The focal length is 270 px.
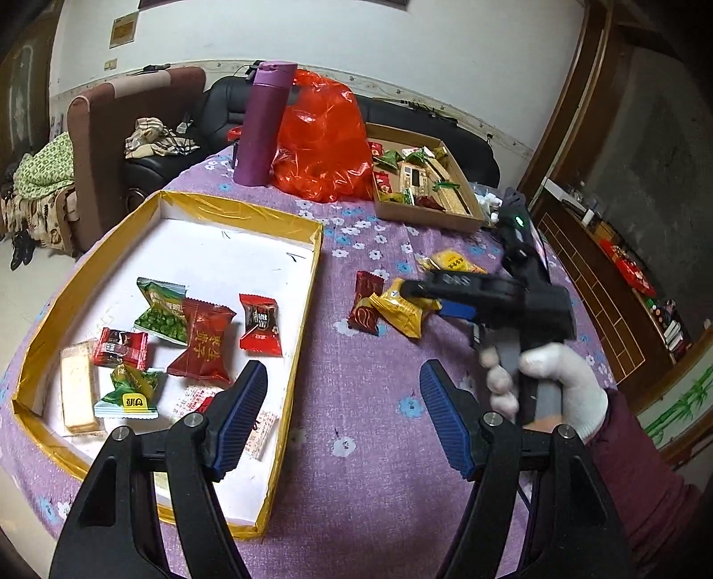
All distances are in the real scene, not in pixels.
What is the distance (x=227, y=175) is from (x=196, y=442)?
459 mm

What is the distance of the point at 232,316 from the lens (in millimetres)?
218

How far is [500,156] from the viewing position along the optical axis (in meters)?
1.520

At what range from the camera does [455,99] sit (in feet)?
4.282

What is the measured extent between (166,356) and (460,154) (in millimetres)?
1693

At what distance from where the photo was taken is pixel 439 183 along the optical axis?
0.487 metres

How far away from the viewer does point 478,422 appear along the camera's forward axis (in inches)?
2.66

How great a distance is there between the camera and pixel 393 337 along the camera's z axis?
27.6 cm

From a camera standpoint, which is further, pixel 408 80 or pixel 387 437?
pixel 408 80

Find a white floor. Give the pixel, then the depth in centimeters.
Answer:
[284, 279], 28.7 centimeters

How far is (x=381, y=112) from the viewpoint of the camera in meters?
1.272

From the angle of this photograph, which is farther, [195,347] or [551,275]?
[551,275]

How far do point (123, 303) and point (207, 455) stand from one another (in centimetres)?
22.9

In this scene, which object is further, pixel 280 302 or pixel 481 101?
pixel 481 101

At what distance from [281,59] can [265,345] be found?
177.2 centimetres

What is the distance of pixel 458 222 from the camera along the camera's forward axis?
1.423 ft

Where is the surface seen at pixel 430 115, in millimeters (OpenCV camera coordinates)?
(527, -1074, 1354)

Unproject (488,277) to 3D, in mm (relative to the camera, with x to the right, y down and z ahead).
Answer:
(108, -11, 185)
